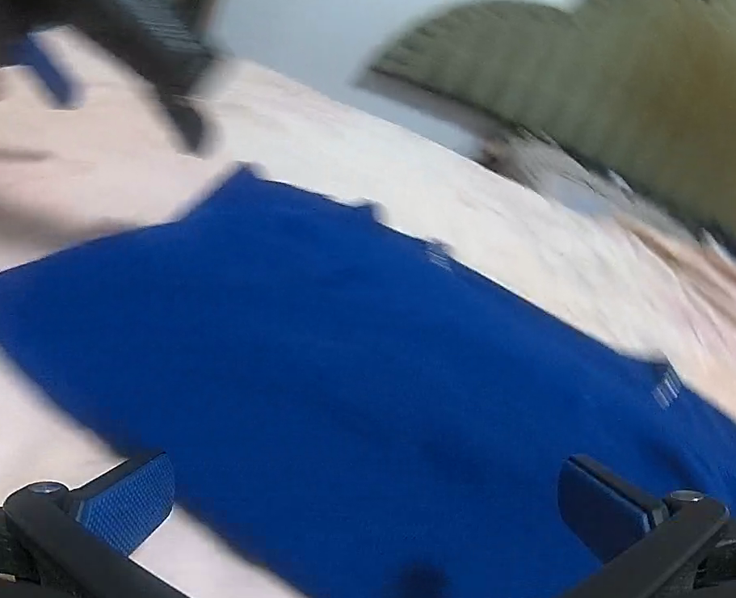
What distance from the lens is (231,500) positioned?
0.18 meters

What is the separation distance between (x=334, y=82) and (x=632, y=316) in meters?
1.20

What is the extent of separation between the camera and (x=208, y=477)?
0.18 metres

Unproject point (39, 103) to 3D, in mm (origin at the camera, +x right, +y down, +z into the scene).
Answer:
(-255, -153, 403)

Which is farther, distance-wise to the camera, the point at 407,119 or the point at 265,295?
the point at 407,119

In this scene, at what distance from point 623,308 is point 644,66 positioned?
114.4 cm

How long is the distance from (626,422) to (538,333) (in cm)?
8.4

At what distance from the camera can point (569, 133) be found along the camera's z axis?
56.61 inches

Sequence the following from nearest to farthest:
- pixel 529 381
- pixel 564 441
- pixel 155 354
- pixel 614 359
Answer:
pixel 155 354, pixel 564 441, pixel 529 381, pixel 614 359

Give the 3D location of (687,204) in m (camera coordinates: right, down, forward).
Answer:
(0.872, -0.265, 1.475)

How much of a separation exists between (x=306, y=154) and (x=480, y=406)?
1.011 feet

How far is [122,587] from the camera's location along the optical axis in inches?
2.48

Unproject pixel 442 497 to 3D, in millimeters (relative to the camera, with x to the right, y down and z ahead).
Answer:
(28, 75, 218)

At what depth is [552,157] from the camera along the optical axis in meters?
1.22

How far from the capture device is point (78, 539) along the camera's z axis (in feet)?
0.24

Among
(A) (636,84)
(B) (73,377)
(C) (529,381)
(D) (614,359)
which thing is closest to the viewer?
(B) (73,377)

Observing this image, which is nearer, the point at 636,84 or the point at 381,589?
the point at 381,589

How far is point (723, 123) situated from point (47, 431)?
65.61 inches

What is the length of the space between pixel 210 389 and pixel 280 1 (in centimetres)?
143.0

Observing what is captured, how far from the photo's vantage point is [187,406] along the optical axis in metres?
0.21

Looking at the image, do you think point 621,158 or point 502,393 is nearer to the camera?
point 502,393

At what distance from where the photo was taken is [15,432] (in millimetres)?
168

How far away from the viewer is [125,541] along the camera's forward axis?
0.334 ft
